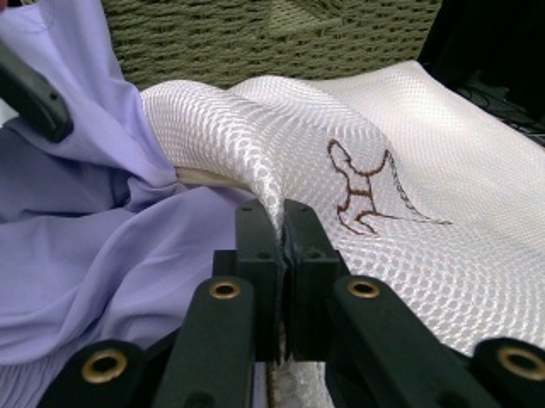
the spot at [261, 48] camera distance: 0.310m
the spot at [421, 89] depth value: 0.396m
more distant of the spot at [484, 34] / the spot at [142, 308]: the spot at [484, 34]
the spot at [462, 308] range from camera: 0.169m
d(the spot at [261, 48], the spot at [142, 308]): 0.248m
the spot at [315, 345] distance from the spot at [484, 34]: 1.998m
